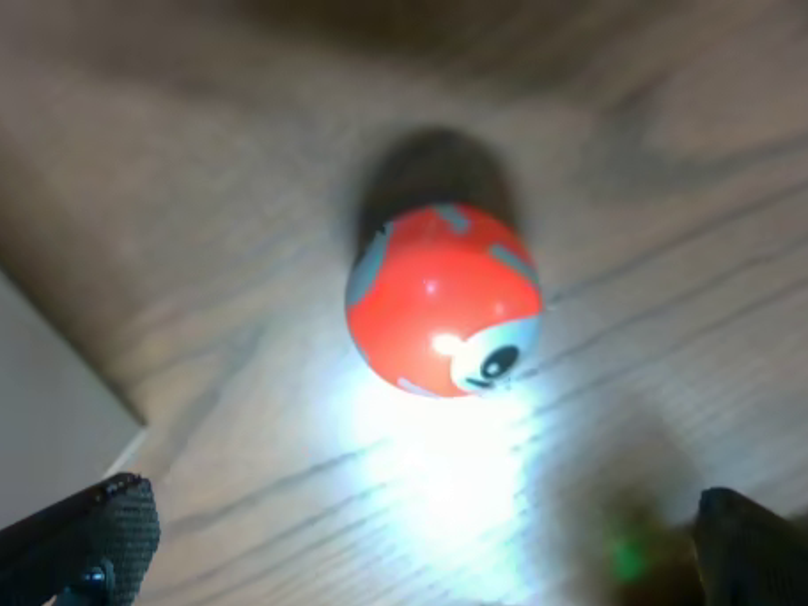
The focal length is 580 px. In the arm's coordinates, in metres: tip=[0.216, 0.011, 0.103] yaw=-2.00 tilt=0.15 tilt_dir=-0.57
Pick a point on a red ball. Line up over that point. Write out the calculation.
Red ball: pixel (443, 296)
Spot straight below the gripper: (415, 371)
Offset right in the image ≈ 0.007 m
Offset up in the image ≈ 0.022 m
Image right, in the arm's axes = (cos(yaw), sin(yaw)) = (cos(-2.00), sin(-2.00)) = (-0.416, -0.909)
Image up, in the arm's axes = (-sin(yaw), cos(yaw)) = (0.909, -0.416)
Move = offset right × image right + offset up × image up = 0.007 × (-0.416, -0.909) + 0.022 × (0.909, -0.416) = (0.017, -0.016) m
New position = tip + move = (0.216, 0.011) + (0.017, -0.016) = (0.233, -0.005) m
Distance to move = √(0.017² + (-0.016)²) = 0.023 m
Lined up before the move (within 0.02 m)? 0.023 ≥ 0.02, so no
